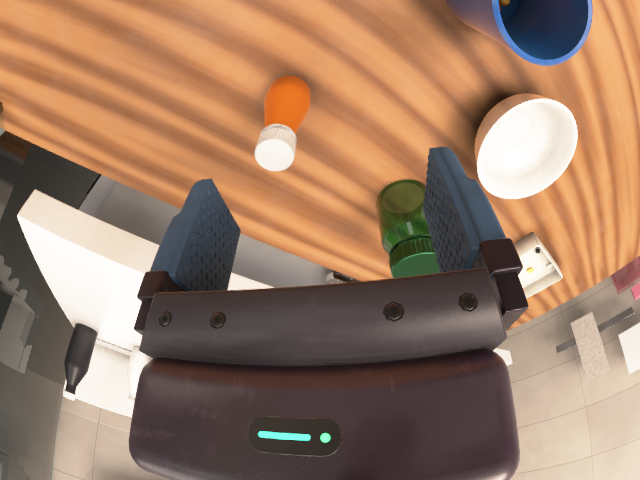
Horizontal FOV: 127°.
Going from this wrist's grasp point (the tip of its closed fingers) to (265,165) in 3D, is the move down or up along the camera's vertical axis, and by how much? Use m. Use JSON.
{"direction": "up", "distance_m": 0.024}

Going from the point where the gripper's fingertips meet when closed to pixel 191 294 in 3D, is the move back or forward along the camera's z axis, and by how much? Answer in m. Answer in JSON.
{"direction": "back", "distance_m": 0.055}

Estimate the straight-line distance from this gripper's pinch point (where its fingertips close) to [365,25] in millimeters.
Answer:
152

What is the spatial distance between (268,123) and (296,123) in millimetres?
20

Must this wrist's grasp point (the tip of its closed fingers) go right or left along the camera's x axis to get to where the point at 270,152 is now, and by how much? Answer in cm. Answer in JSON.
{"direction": "left", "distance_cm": 3.0}

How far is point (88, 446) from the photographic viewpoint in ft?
2.386

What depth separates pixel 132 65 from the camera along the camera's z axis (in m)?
0.187

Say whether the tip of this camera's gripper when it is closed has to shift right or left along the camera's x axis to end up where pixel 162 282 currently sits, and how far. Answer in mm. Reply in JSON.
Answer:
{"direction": "left", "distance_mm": 55}

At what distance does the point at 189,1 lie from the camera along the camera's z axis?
0.497 ft

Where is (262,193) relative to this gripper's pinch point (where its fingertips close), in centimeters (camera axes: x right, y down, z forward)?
(-6.6, -3.1, 18.7)

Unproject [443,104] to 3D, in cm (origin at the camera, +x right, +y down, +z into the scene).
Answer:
(11.2, -12.3, 22.4)

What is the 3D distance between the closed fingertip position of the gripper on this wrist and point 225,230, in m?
0.049

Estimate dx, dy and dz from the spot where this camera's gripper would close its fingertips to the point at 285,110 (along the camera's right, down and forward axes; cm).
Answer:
(-2.4, -6.5, 5.0)

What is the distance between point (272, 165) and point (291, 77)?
0.093 meters

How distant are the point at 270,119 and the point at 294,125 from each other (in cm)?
1.7

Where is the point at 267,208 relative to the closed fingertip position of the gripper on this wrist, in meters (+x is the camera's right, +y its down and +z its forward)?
(-0.063, -0.016, 0.206)

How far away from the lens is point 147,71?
194 millimetres

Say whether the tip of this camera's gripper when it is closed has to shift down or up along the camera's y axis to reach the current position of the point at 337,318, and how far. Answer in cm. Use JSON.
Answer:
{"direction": "down", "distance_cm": 3.9}

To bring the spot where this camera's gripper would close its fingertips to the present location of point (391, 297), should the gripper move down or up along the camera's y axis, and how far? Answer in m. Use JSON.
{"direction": "down", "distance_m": 0.035}

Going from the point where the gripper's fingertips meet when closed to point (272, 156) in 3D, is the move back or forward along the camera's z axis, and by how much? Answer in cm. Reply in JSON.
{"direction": "forward", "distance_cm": 3.4}
